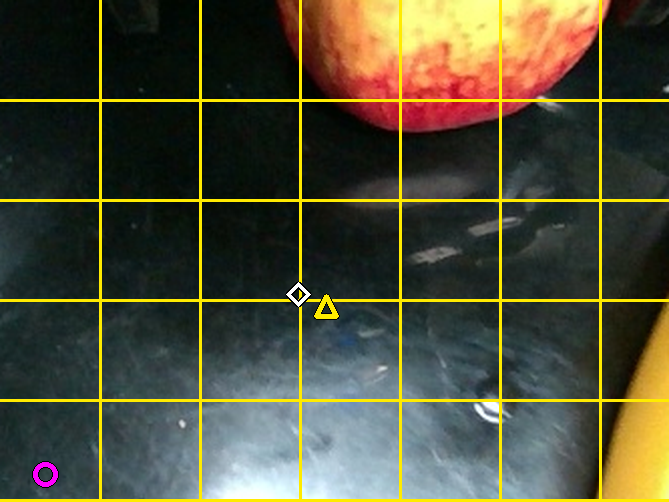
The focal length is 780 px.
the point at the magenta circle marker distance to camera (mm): 163
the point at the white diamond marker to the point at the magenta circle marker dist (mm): 67
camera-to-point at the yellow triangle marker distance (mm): 172
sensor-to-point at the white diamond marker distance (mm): 172
